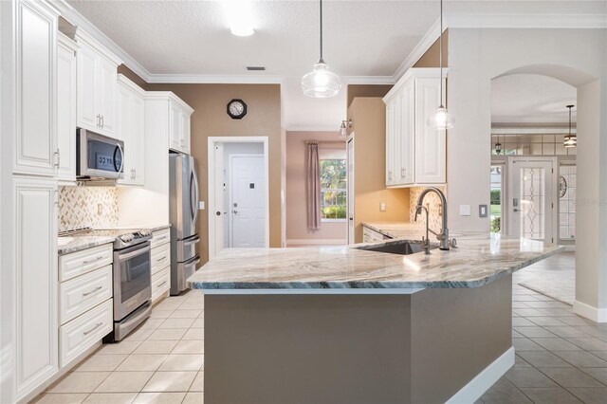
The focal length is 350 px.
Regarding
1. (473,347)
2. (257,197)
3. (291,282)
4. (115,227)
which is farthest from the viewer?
(257,197)

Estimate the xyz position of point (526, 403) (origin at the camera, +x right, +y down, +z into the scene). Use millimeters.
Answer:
(1297, 1170, 2047)

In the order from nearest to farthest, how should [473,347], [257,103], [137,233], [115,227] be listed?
[473,347]
[137,233]
[115,227]
[257,103]

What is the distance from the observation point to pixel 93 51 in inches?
122

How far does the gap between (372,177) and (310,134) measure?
14.2 feet

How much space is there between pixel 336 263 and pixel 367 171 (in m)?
3.05

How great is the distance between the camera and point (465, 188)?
334 centimetres

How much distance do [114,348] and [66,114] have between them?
74.0 inches

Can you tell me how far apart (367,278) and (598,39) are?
3699 mm

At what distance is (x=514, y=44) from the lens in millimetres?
3354

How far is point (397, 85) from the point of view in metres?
3.93

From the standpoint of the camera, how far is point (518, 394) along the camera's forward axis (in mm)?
2135

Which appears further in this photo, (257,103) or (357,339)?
(257,103)

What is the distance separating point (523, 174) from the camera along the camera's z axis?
780cm

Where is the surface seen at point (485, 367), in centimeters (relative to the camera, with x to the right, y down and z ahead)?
(112, 102, 217)

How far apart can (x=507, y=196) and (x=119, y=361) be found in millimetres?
7907

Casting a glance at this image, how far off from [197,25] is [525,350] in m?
4.12

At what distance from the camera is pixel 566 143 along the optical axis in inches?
253

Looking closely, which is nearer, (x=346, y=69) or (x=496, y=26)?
(x=496, y=26)

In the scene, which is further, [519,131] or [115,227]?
[519,131]

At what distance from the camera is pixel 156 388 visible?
226cm

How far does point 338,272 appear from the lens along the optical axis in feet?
5.03

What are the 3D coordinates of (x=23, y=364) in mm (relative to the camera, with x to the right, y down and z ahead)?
(-1566, 909, 1969)
